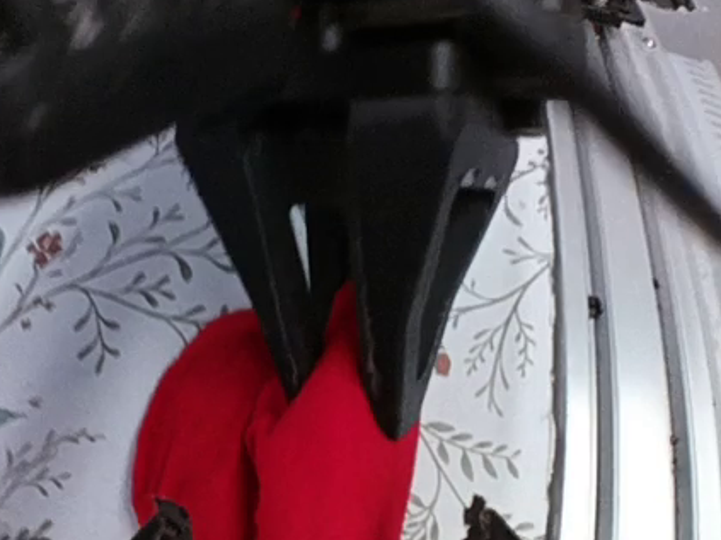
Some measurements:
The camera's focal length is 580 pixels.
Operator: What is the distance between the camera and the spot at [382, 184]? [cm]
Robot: Approx. 10.3 cm
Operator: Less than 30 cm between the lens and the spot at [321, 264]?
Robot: Yes
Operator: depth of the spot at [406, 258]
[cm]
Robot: Approx. 10.8 cm
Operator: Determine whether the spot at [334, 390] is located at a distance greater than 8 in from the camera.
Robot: No
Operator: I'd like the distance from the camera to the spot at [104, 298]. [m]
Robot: Approx. 0.182 m
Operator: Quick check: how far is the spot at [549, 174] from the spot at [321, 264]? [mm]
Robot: Approx. 131 mm
